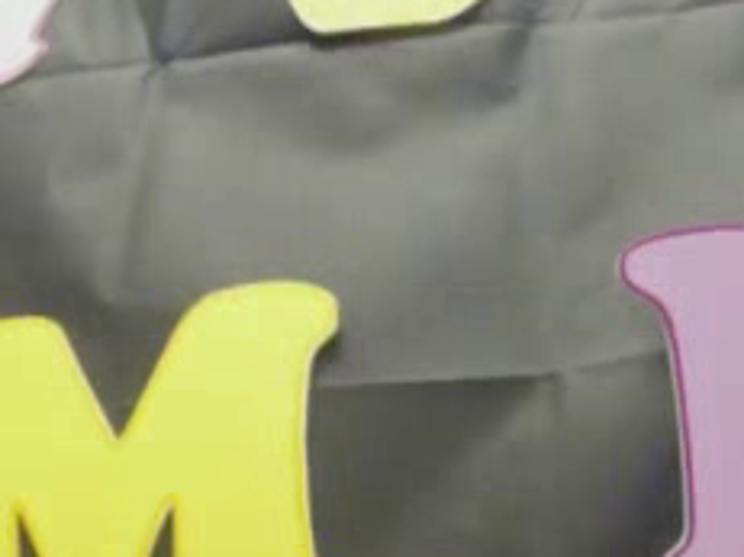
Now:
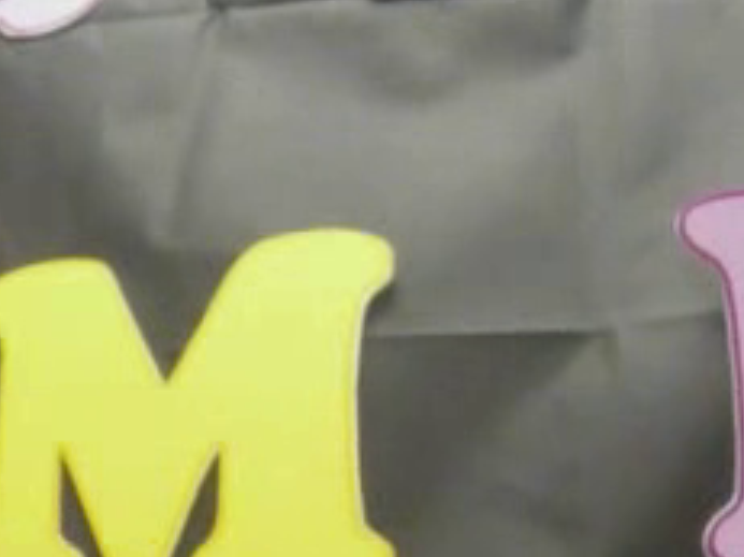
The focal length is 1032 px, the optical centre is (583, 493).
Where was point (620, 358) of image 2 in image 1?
[566, 402]
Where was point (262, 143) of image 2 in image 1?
[207, 195]
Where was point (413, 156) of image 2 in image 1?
[357, 204]
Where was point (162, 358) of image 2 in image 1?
[114, 415]
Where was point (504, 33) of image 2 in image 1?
[445, 77]
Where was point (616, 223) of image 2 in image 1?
[560, 266]
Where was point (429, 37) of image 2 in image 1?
[371, 83]
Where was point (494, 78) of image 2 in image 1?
[436, 123]
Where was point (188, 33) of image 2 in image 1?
[132, 86]
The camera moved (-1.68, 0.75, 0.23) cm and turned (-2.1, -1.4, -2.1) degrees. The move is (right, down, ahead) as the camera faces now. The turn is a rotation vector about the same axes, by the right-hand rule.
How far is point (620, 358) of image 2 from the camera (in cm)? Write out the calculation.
Same point in image 1: (566, 402)
Lens distortion: too large to triangulate
Depth ≈ 70.2 cm
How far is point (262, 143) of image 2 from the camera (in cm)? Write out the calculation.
Same point in image 1: (207, 195)
Lens distortion: too large to triangulate
Depth ≈ 78.7 cm
